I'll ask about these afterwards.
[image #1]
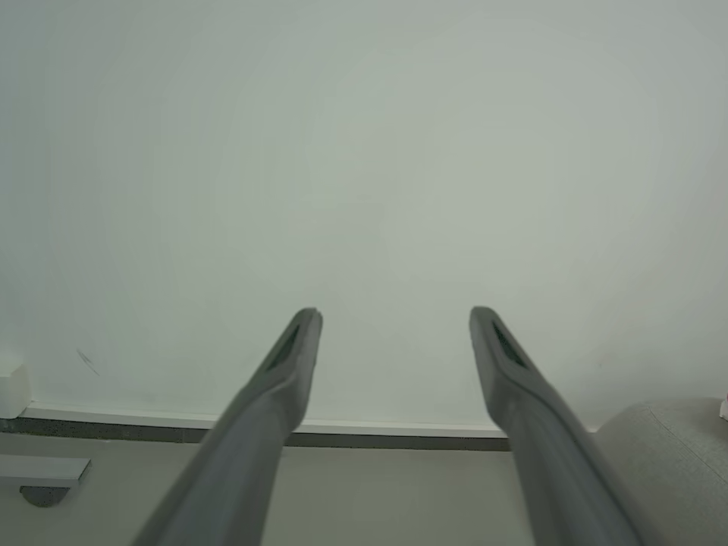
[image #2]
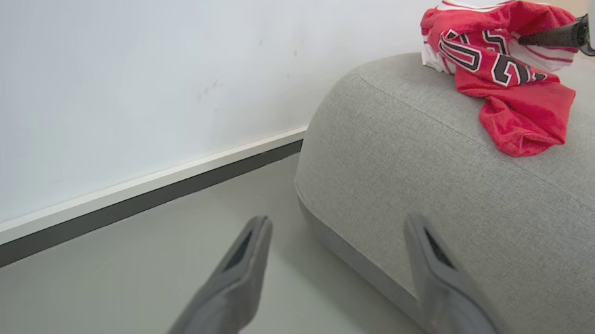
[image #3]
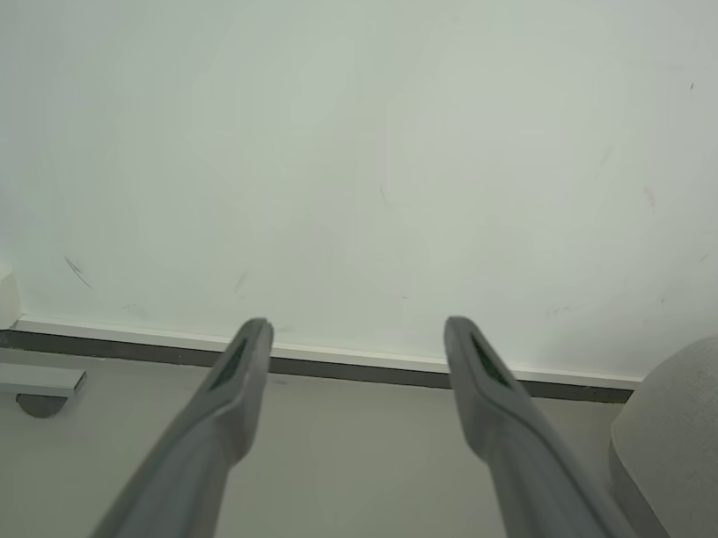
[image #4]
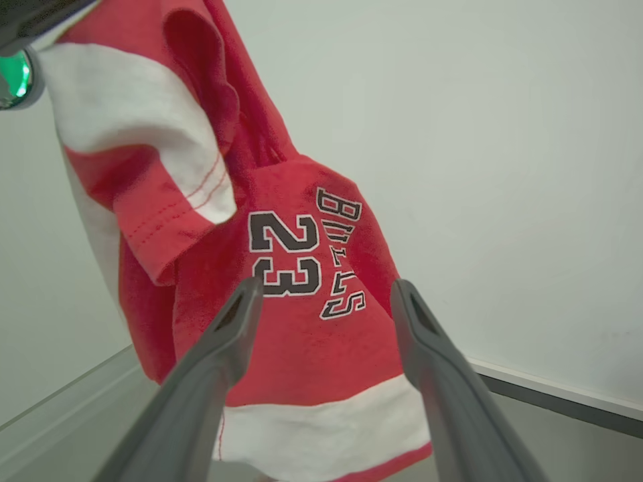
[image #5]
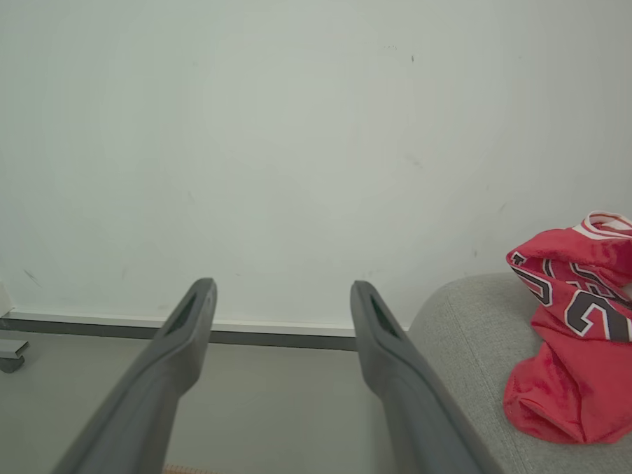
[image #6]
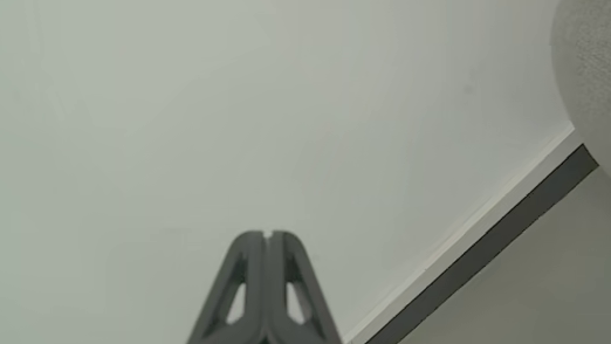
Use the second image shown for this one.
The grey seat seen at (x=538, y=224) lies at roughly 30 centimeters from the camera.
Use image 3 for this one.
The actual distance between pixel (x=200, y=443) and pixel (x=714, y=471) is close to 63 centimeters.
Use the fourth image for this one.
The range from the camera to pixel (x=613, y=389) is 53 centimeters.
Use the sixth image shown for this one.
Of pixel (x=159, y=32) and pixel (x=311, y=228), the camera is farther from pixel (x=311, y=228).
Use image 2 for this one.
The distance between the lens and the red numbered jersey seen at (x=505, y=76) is 37 centimeters.
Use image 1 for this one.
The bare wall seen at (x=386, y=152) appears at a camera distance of 58 centimeters.
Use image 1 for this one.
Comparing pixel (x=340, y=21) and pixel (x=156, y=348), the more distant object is pixel (x=156, y=348).
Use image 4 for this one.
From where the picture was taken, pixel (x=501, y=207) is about 54 centimeters away.
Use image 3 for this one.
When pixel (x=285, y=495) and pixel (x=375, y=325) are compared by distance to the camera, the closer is pixel (x=285, y=495).
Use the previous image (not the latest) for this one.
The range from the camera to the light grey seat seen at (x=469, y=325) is 37 centimeters.
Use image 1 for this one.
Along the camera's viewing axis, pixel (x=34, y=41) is 48 centimeters out.
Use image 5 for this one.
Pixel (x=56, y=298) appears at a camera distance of 80 centimeters.
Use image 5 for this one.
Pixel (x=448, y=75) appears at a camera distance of 56 centimeters.
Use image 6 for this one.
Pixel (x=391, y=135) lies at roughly 68 centimeters from the camera.
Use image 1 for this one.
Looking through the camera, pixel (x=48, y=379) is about 65 centimeters away.
